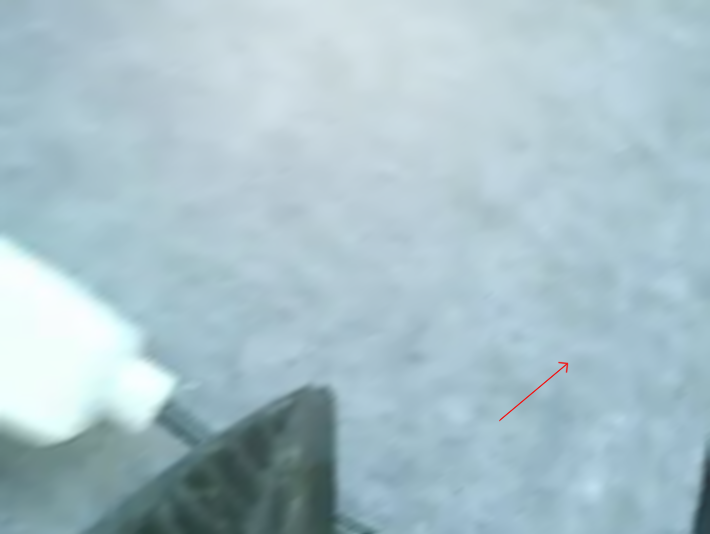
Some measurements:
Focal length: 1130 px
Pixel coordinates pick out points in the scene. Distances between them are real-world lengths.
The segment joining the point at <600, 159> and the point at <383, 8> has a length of 4.3 centimeters.
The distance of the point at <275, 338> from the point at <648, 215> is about 6.3 centimeters.
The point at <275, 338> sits 18.0 centimeters from the camera.
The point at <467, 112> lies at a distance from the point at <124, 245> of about 5.8 centimeters.
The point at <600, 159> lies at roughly 18.2 centimeters from the camera.
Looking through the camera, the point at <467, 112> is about 18.3 centimeters away.
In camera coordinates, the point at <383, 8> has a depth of 18.4 centimeters.
